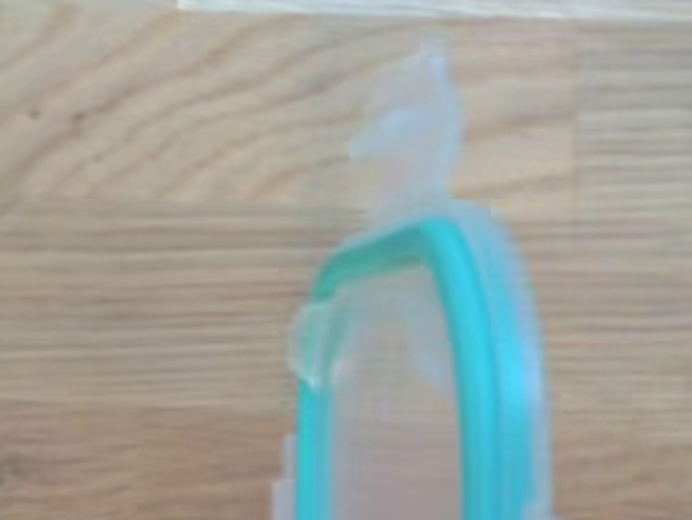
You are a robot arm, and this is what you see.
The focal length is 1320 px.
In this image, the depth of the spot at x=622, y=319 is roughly 31.7 cm.
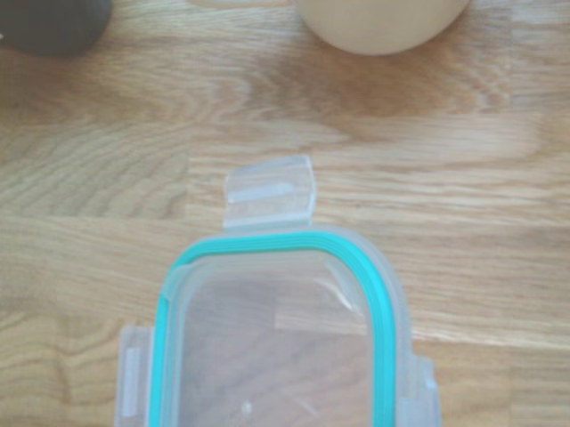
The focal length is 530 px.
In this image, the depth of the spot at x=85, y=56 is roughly 29.1 cm.
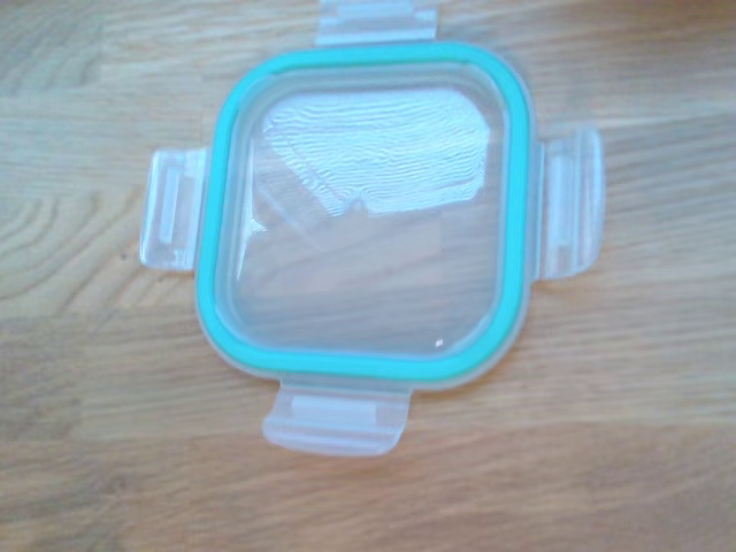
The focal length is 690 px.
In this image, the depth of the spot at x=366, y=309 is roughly 25.8 cm.
